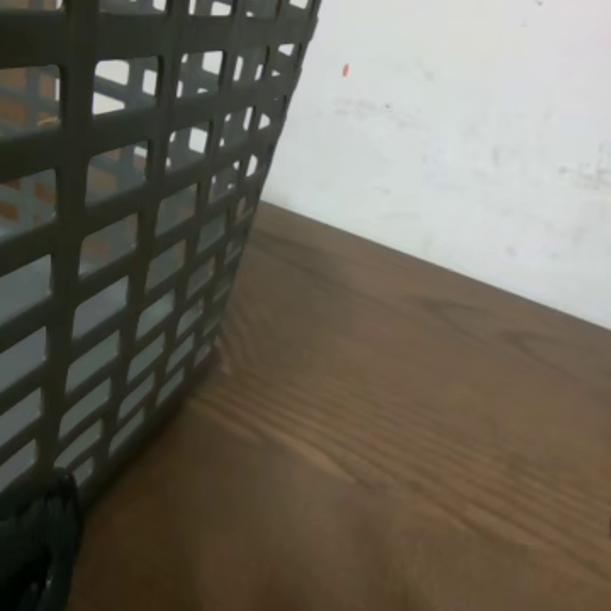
side offset from the jaws to the grey basket seen at x=31, y=311: left by 0.082 metres
forward gap from the jaw tips along the gripper's pointing direction to the grey basket seen at x=31, y=311: 0.059 metres
